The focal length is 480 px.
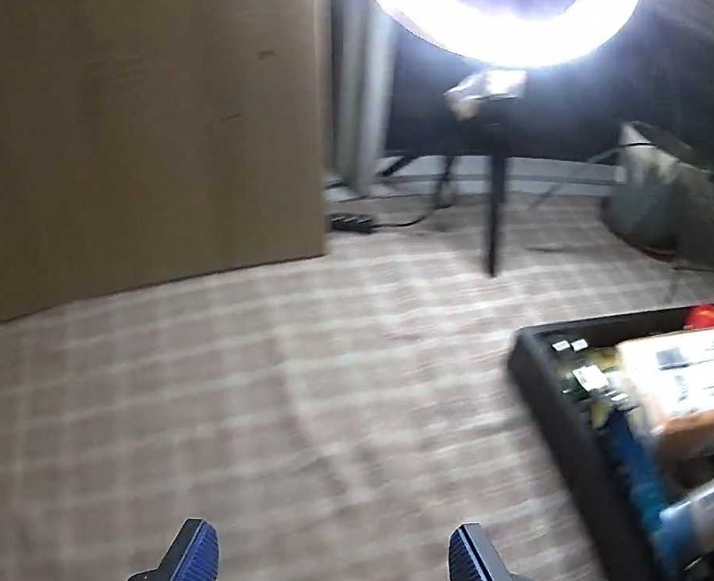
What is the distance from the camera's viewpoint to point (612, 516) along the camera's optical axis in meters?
0.27

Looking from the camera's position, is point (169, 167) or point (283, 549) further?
point (169, 167)

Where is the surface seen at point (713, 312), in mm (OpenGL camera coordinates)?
(355, 0, -388)

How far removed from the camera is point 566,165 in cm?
69.2

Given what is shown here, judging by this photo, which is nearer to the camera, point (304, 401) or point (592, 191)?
point (304, 401)

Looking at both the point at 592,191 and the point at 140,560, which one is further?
the point at 592,191

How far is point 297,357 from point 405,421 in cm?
10.2

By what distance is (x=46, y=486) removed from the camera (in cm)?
27.7

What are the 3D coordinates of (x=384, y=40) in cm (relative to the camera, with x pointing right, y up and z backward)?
(3.3, 28.4, -49.2)

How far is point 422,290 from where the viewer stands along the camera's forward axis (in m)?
0.46

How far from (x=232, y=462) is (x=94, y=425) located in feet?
0.39

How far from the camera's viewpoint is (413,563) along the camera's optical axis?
0.27 meters

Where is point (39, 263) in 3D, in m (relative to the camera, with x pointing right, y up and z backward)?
(-0.304, 0.042, -0.399)

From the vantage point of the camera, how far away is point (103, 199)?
0.40 m

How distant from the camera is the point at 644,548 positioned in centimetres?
24.3

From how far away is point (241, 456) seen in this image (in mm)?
315

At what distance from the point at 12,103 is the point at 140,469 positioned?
323 millimetres

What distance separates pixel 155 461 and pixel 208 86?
309mm

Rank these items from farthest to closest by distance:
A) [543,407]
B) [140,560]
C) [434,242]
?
[434,242] > [543,407] > [140,560]

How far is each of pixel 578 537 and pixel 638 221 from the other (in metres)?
0.48

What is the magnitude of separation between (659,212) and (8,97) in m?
0.75

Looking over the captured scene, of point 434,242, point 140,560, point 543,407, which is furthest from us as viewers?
point 434,242

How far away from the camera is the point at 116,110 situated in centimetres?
35.9
